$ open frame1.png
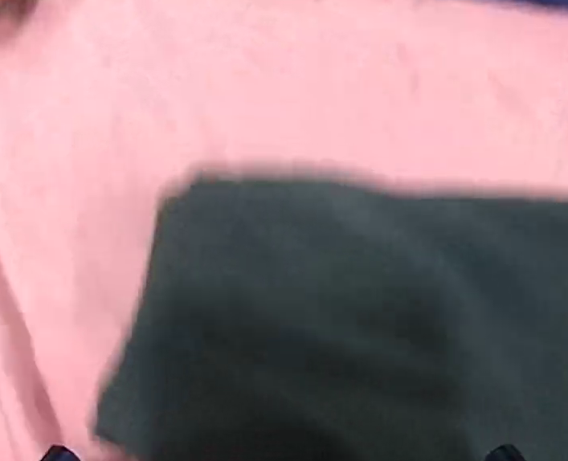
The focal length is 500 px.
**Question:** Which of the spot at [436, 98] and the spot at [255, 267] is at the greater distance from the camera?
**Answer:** the spot at [436, 98]

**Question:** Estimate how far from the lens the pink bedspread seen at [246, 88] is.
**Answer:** 256 millimeters

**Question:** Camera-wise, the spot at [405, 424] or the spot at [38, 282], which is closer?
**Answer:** the spot at [405, 424]

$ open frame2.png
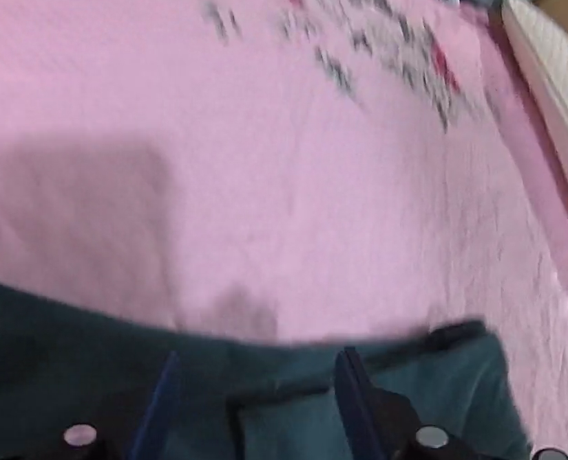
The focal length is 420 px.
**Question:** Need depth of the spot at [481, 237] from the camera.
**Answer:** 366 millimeters

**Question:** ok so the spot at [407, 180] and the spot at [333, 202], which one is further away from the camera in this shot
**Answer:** the spot at [407, 180]

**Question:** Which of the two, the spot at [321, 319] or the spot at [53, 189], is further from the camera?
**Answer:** the spot at [321, 319]

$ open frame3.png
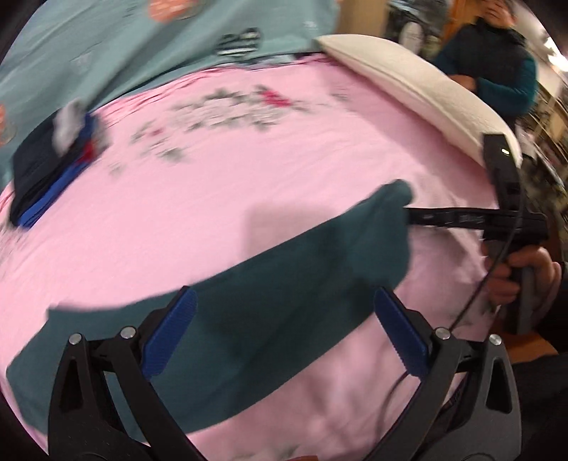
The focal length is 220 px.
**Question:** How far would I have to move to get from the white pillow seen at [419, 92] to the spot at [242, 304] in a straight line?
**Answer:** 554 millimeters

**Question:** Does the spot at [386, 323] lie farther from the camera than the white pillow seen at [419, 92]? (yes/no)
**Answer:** no

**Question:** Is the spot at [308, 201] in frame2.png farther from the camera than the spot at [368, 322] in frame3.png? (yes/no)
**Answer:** yes

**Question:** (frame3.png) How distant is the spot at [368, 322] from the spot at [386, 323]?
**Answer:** 103 millimeters

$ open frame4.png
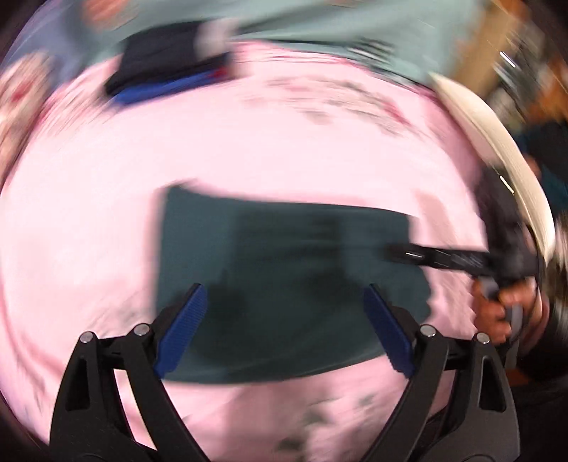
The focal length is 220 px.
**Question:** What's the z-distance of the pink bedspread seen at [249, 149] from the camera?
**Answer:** 265 millimeters

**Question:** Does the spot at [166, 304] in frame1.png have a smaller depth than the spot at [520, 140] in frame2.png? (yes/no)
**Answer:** yes

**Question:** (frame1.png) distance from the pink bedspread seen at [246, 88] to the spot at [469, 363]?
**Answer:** 178 millimeters

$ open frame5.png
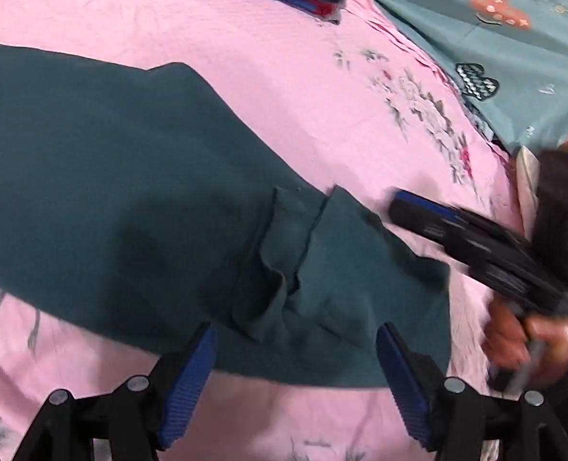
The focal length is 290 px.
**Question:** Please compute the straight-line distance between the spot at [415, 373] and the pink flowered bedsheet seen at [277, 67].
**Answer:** 276 millimeters

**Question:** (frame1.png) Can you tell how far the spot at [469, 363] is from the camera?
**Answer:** 154 millimeters

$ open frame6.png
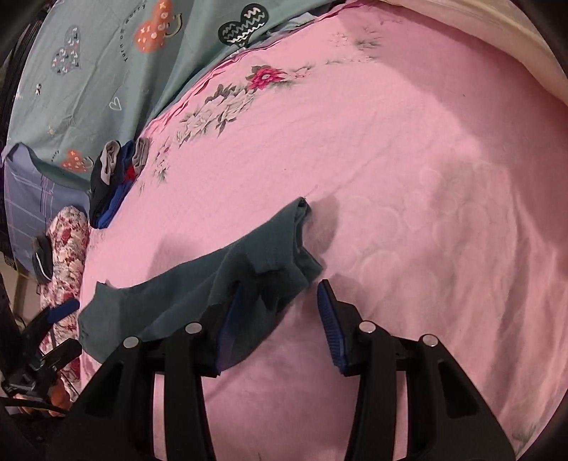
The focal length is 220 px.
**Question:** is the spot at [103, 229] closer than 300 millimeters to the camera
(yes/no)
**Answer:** no

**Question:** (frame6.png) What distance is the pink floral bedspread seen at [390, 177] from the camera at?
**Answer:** 145 millimeters

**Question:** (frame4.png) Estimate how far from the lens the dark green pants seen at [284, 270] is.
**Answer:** 190 millimeters

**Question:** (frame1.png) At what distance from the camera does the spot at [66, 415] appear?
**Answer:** 150 millimeters

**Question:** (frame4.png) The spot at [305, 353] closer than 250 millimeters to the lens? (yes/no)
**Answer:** yes

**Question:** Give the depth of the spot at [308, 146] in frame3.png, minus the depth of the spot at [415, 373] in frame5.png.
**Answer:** 256 millimeters

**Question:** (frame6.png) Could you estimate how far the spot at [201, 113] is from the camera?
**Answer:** 390 millimeters

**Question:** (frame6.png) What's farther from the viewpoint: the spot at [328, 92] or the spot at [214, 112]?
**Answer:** the spot at [214, 112]

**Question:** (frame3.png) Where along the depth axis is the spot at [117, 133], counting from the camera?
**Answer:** 315 millimeters

